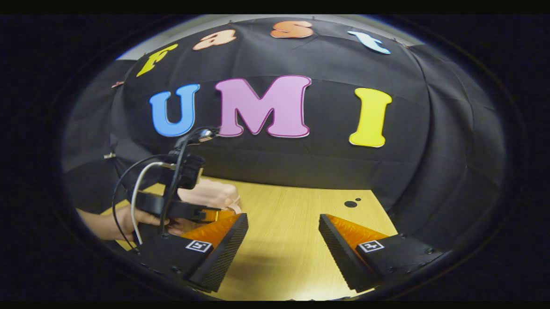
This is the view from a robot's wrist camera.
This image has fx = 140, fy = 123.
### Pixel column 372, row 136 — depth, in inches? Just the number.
17.7

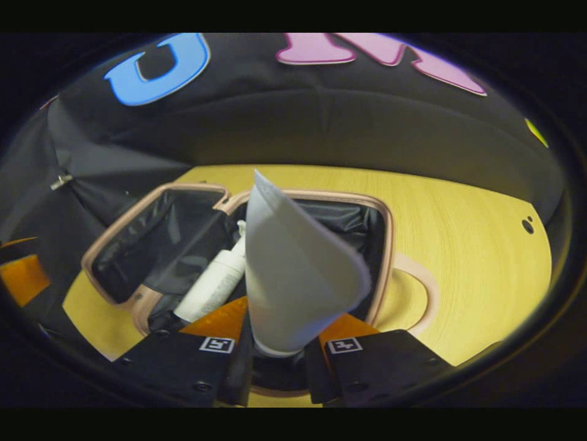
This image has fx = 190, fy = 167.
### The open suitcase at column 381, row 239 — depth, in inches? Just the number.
7.5

